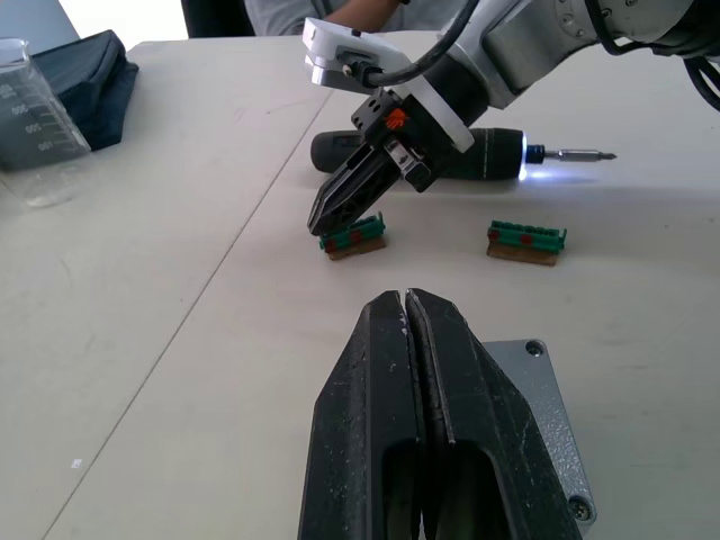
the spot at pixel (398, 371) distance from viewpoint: 6.6 cm
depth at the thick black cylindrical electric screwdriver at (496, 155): 31.5 cm
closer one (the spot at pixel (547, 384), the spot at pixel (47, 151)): the spot at pixel (547, 384)
